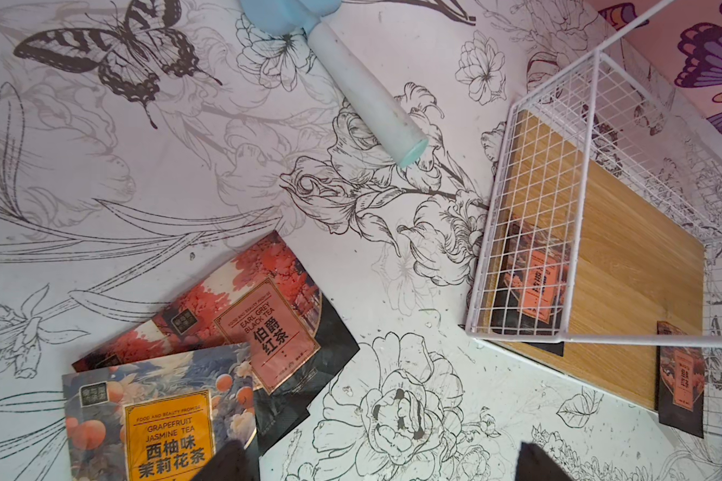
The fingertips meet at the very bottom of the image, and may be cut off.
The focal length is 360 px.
Give me the range from the camera to the Earl Grey sachet @ (x=270, y=325).
a. 369 mm
b. 208 mm
b.
am i left of the orange-label sachet @ (x=163, y=443)
a. No
b. Yes
a.
Determine the axial distance between the fingertips and the orange-label sachet @ (x=163, y=443).
a. 57 mm
b. 120 mm
a.
Right or left: which way to slide the gripper toward the Earl Grey sachet @ (x=270, y=325)?
a. right
b. left
b.
